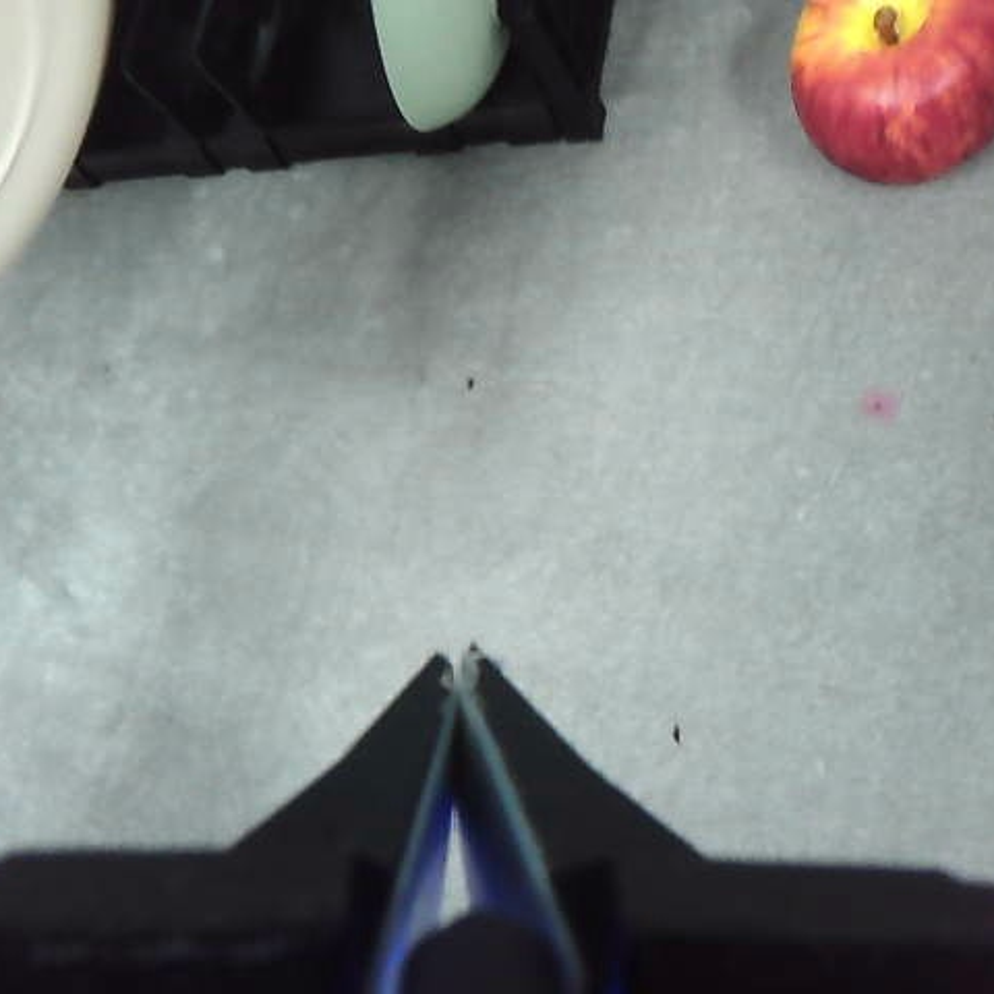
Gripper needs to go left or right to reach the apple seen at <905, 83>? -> right
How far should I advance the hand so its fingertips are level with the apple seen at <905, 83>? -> roughly 0.207 metres
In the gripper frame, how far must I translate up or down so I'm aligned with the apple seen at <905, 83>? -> 0.085 metres up
